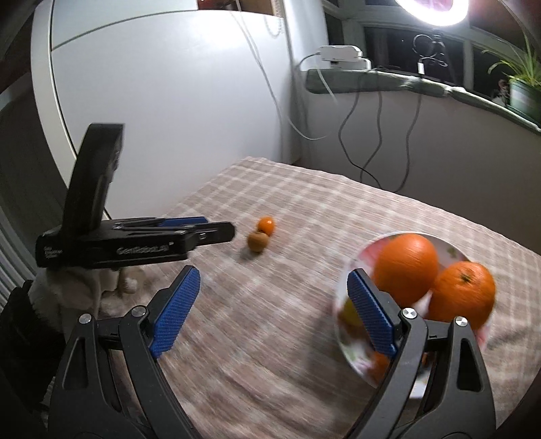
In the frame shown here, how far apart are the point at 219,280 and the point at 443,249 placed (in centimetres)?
26.9

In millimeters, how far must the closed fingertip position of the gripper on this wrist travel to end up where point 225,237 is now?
72

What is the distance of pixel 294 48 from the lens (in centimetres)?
51.4

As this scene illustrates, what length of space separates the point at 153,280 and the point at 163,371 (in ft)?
0.43

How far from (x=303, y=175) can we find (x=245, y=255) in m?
0.20

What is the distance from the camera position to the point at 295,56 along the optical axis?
533 mm

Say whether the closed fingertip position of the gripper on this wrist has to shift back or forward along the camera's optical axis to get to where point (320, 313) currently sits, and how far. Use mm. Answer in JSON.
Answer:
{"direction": "forward", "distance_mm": 56}

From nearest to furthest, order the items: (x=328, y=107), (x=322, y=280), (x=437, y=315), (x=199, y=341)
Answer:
(x=437, y=315) < (x=199, y=341) < (x=322, y=280) < (x=328, y=107)

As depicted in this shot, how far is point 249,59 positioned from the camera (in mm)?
426

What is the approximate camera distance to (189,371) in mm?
146

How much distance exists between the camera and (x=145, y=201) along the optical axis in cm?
35.6

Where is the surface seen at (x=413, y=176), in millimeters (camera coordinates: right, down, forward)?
(425, -109, 515)

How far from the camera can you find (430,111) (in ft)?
1.20

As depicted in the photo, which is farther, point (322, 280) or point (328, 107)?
point (328, 107)

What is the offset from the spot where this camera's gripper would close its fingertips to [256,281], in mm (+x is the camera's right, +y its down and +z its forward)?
(-18, 41, 99)

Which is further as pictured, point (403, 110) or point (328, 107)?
point (328, 107)

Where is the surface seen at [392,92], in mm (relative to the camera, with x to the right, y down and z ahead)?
(312, -315, 407)

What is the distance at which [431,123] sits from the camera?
1.258ft

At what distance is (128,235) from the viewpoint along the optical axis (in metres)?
0.11

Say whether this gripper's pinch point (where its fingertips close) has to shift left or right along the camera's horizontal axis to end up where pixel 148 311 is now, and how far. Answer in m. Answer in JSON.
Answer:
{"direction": "left", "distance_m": 0.052}

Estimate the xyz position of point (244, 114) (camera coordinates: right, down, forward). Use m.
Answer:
(-0.069, -0.252, 0.487)

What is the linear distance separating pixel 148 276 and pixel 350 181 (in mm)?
367

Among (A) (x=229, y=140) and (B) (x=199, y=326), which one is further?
(A) (x=229, y=140)

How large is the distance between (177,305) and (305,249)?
194 mm

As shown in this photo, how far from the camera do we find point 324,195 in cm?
33.7

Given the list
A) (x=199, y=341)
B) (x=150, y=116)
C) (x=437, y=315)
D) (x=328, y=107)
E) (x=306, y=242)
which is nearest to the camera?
(x=437, y=315)

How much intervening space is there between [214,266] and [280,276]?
0.09 meters
